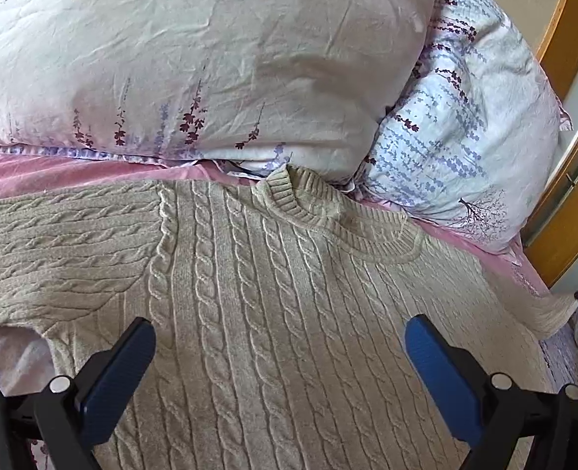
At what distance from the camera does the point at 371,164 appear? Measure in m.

Roughly 0.35 metres.

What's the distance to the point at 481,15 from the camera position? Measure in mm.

Roughly 271 millimetres.

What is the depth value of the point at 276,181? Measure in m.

Roughly 0.29 metres.

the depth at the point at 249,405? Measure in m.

Roughly 0.14 metres.

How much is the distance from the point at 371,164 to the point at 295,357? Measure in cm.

Roughly 26 centimetres.

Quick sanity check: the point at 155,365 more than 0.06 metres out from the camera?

Yes.

